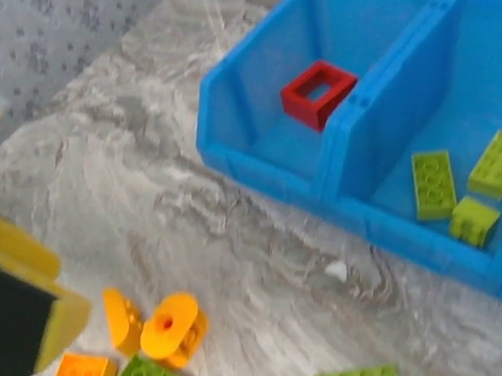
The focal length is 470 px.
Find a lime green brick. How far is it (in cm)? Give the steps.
Position in the image: (433, 189)
Endpoints: (414, 187), (453, 183)
Span in pixels = sqrt((453 - 414)^2 + (187 - 183)^2) = 39 px
Actual span ≈ 3.4 cm
Distance = focal length * actual span / span in pixels = 470 * 3.4 / 39 = 41.0 cm
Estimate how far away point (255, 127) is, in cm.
52.9
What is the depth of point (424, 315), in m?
0.383
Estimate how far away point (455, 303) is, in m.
0.381
